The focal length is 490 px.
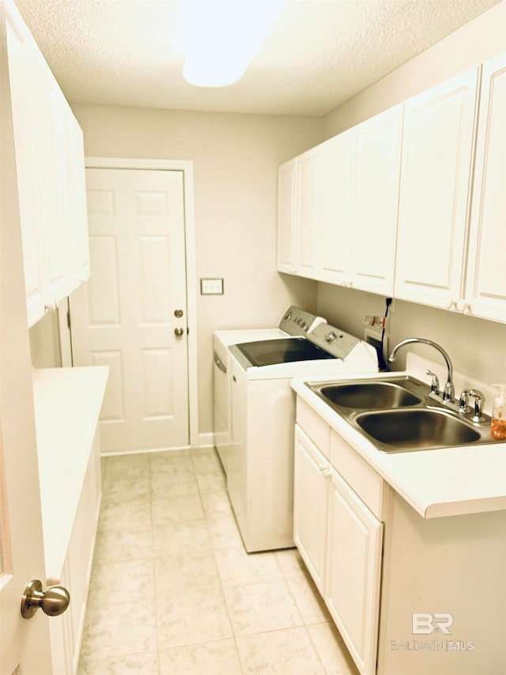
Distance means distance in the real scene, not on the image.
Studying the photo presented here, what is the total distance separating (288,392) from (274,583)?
0.90 m

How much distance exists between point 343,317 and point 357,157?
49.6 inches

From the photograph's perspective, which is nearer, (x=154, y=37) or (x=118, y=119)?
(x=154, y=37)

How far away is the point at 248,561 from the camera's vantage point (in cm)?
250

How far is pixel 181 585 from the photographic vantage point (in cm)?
232

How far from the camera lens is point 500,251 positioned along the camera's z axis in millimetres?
1443

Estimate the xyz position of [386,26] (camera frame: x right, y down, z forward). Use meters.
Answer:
(0.57, -1.33, 2.11)

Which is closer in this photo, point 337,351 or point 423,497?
point 423,497

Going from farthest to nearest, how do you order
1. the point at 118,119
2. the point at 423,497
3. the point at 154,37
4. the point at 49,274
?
1. the point at 118,119
2. the point at 154,37
3. the point at 49,274
4. the point at 423,497

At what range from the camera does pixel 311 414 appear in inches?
85.0

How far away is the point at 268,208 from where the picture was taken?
3.65 m

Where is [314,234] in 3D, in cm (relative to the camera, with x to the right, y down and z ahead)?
(36, -60, 286)

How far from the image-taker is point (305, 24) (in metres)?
2.11

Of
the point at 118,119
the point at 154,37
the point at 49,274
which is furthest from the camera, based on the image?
the point at 118,119

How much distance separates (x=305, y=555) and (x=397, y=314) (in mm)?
1278

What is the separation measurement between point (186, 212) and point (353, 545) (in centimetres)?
257

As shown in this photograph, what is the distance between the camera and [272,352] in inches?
110

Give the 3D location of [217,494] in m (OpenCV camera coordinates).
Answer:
(-0.23, 1.00, 3.15)

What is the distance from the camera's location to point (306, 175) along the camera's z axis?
9.74ft

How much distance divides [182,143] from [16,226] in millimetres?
2885

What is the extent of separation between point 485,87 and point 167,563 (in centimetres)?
241

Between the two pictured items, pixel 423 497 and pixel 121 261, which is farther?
pixel 121 261

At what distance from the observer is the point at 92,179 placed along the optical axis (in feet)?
11.0
